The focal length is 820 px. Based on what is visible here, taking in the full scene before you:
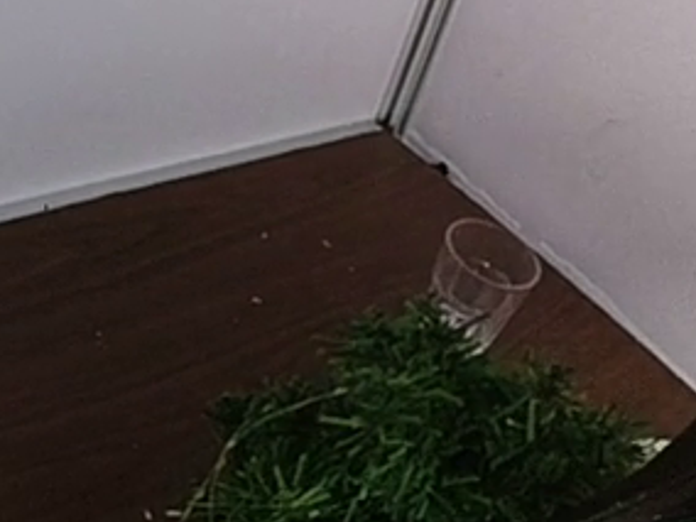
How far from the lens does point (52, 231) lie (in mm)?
643

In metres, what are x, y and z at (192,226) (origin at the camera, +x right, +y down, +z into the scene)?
(-0.136, -0.030, 0.710)

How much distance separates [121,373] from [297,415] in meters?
0.30

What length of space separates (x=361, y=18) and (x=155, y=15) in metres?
0.27

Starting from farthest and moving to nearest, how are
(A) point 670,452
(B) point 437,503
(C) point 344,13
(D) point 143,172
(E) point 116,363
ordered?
1. (C) point 344,13
2. (D) point 143,172
3. (E) point 116,363
4. (B) point 437,503
5. (A) point 670,452

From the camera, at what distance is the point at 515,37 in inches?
34.23

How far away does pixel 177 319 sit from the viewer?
2.025 feet

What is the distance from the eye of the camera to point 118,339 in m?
0.58

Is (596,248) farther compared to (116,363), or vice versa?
(596,248)

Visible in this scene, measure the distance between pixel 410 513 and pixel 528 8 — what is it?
28.14 inches

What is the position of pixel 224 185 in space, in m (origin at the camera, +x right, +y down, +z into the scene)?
(-0.117, -0.072, 0.774)

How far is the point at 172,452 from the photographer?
524 mm

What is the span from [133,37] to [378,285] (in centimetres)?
30.2

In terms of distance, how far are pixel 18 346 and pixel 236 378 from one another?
0.16 metres

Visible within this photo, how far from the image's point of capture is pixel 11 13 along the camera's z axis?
0.56m

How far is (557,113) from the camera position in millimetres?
859

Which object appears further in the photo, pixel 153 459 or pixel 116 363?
pixel 116 363

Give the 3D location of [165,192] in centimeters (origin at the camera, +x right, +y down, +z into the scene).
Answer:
(-16.5, -6.2, 73.2)

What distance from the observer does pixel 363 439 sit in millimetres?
235

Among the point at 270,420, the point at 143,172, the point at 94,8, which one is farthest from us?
the point at 143,172

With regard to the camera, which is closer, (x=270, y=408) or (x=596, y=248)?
(x=270, y=408)

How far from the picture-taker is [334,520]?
0.26m

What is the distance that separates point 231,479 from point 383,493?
0.07 metres
